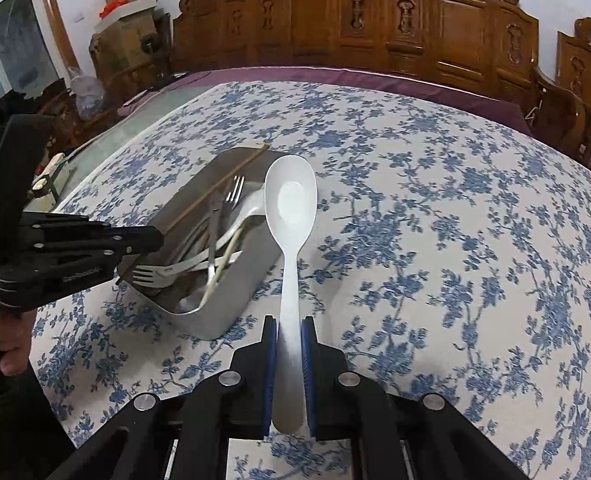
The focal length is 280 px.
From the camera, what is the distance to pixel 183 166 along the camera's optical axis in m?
0.42

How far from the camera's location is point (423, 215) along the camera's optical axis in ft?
0.94

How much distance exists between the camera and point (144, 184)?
410mm

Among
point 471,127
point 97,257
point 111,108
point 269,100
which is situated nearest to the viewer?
point 97,257

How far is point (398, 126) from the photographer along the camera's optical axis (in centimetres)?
43.0

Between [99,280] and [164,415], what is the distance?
119 mm

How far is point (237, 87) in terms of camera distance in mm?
672

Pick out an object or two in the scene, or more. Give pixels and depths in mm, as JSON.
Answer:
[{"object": "white spoon", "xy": [291, 206], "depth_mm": 161}, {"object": "tray", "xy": [245, 287], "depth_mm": 232}]

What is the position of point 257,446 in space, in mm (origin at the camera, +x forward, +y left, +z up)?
(160, 27, -151)

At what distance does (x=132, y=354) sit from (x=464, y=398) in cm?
30.0

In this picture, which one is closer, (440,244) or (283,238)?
(283,238)

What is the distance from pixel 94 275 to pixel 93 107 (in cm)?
189.9

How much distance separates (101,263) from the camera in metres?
0.14

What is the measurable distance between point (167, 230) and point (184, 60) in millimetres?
1838

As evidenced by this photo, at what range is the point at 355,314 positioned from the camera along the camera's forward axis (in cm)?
22.4

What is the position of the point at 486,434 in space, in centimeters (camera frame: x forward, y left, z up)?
(13.5, -15.3, -14.8)

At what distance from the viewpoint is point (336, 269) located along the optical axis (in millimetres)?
257

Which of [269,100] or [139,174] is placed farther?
[269,100]
